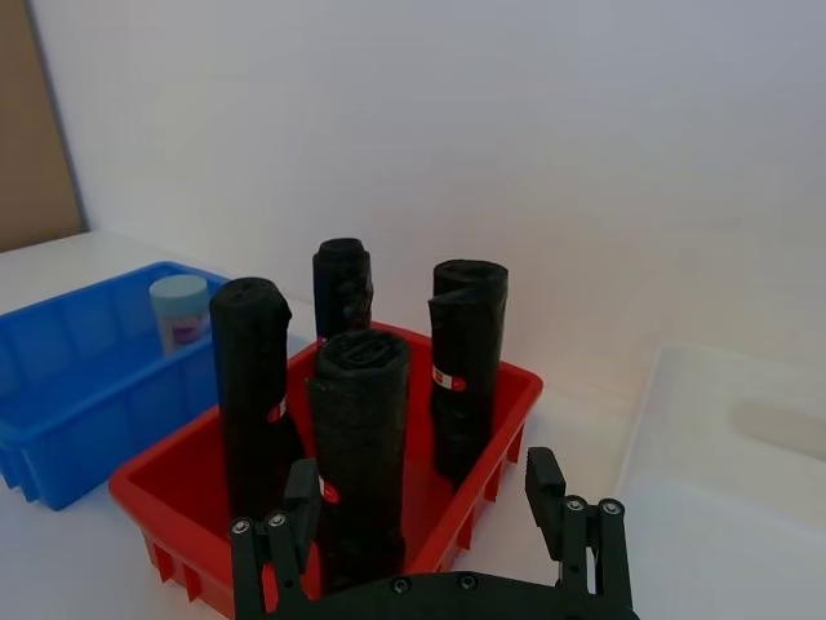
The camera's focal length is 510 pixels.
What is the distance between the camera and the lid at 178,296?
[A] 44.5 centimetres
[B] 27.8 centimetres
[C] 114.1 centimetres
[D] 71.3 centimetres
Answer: [A] 44.5 centimetres
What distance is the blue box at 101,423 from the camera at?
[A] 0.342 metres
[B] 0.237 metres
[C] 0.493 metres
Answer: [A] 0.342 metres
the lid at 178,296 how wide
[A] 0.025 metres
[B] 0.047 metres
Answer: [B] 0.047 metres
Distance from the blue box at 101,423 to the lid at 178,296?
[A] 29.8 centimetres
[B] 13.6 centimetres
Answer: [B] 13.6 centimetres
